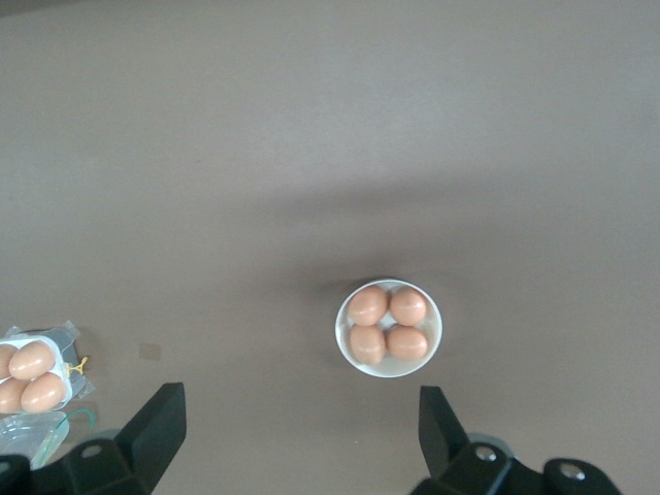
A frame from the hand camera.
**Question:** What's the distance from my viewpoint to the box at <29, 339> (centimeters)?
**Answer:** approximately 50.2 cm

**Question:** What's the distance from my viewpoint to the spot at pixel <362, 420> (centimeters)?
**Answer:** approximately 53.0 cm

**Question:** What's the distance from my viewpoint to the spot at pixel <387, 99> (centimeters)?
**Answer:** approximately 44.2 cm

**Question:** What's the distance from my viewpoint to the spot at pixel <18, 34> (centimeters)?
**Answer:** approximately 45.4 cm

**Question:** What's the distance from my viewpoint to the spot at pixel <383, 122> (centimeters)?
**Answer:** approximately 44.8 cm

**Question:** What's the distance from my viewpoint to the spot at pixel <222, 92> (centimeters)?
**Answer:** approximately 45.2 cm

